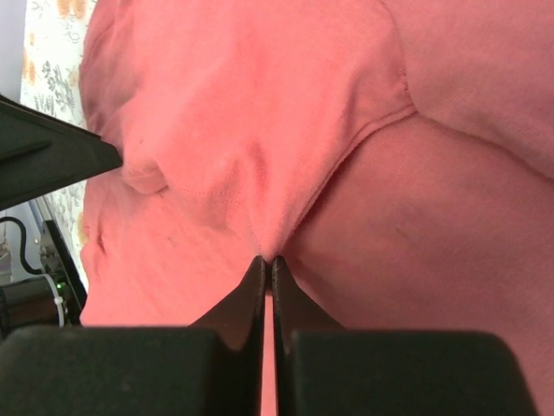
The estimated depth of the point at (x=144, y=218) from the camera is 25.9 centimetres.
The estimated depth of the point at (x=435, y=34) from the camera is 10.5 centimetres.
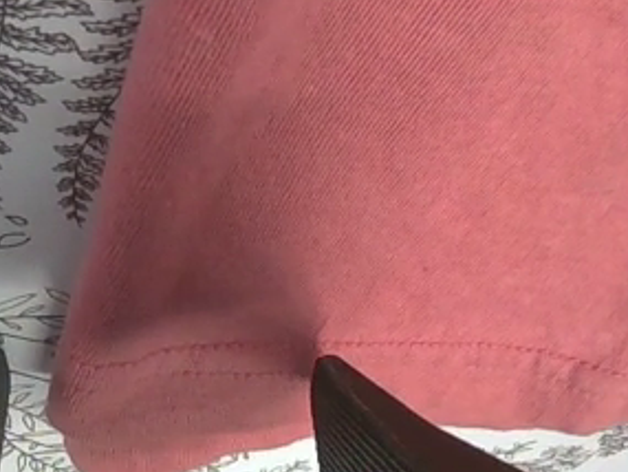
The estimated depth of the point at (x=1, y=98) from the camera is 10.5 centimetres.
The estimated depth of the point at (x=168, y=281) from the camera is 13.2 centimetres.
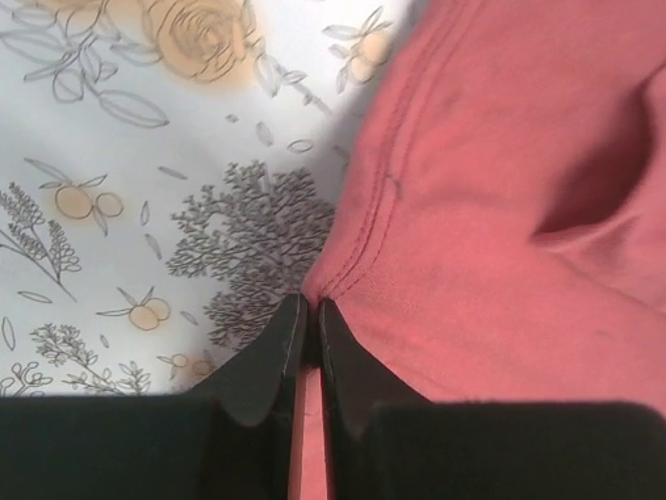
The estimated depth of the point at (x=394, y=369) from the camera is 20.0 centimetres.
The estimated depth of the point at (x=381, y=238) from the camera is 17.8 centimetres.
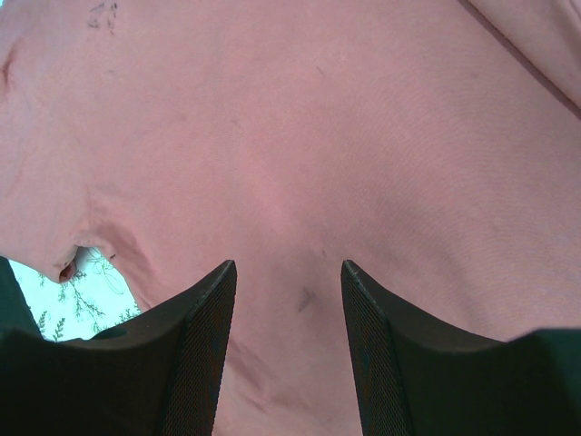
The estimated depth of the point at (x=177, y=411) from the camera is 7.5 centimetres.
The estimated depth of the point at (x=50, y=208) from the camera is 27.1 centimetres.
